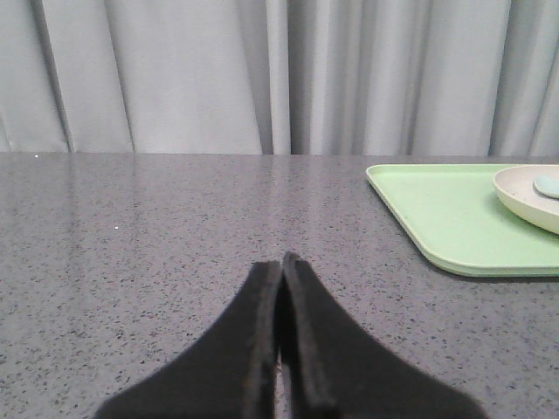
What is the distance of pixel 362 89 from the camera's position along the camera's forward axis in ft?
2.09

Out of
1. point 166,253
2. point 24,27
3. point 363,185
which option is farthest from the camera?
point 24,27

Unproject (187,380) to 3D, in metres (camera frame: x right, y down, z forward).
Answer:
(-0.014, 0.028, 0.063)

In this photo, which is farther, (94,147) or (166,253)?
(94,147)

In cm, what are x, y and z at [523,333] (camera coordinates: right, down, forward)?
(14.6, 8.6, 26.0)

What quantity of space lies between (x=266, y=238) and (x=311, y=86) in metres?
0.32

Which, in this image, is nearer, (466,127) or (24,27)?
(24,27)

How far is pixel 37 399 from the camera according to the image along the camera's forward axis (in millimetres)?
208

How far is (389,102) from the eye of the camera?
0.63 meters

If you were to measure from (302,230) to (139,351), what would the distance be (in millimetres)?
188

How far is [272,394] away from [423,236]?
1.081ft

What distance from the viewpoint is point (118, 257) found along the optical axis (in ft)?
1.12

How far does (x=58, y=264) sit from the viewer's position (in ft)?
1.09

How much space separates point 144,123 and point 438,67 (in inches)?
17.15

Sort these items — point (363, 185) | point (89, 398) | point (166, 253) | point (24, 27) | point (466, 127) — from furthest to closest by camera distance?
1. point (466, 127)
2. point (24, 27)
3. point (363, 185)
4. point (166, 253)
5. point (89, 398)

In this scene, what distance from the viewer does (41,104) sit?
2.040 ft

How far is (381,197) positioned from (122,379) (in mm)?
335

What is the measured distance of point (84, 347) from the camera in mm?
243

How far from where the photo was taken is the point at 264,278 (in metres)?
0.11

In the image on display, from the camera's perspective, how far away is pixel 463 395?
0.06 meters

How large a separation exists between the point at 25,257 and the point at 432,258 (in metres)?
0.32

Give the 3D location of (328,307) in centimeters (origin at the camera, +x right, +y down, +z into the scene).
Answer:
(1.0, 2.5, 9.1)

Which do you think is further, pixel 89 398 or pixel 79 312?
pixel 79 312
